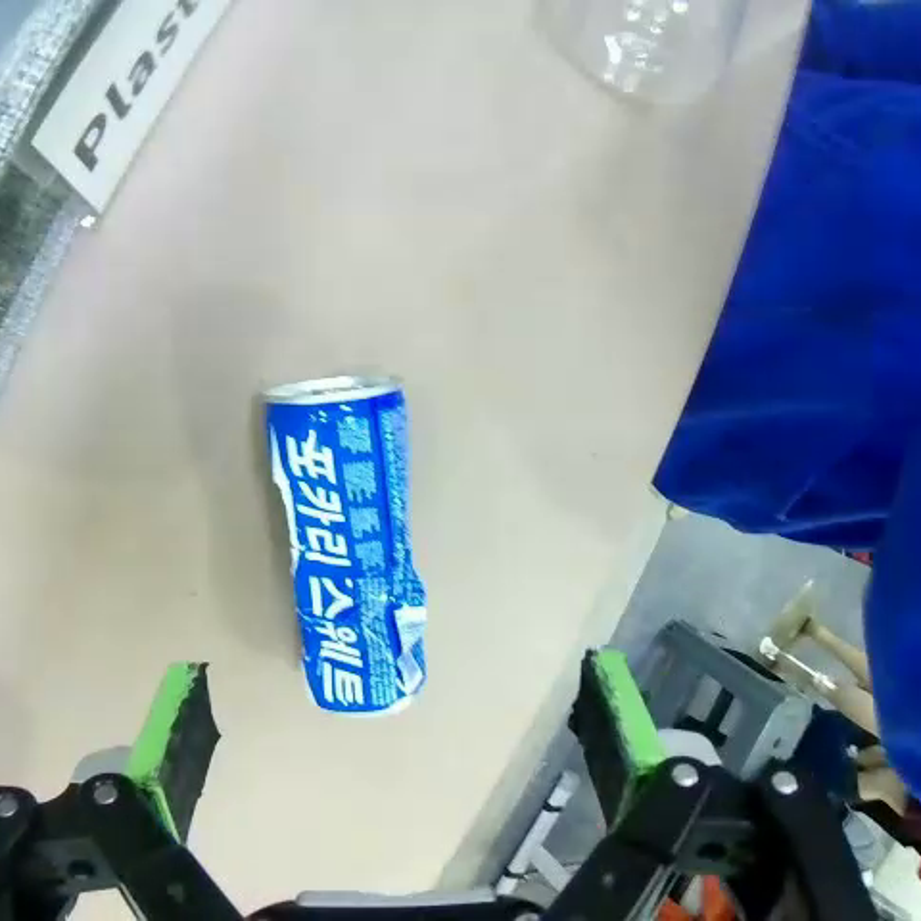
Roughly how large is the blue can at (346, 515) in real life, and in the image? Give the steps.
Physical span ≈ 13.0 cm
Opposite edges: (332, 379), (367, 713)
Span in the image = √((367 - 332)² + (713 - 379)²) = 336 px
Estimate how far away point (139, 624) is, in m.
0.262
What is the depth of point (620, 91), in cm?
30.0
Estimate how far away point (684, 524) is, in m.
1.613
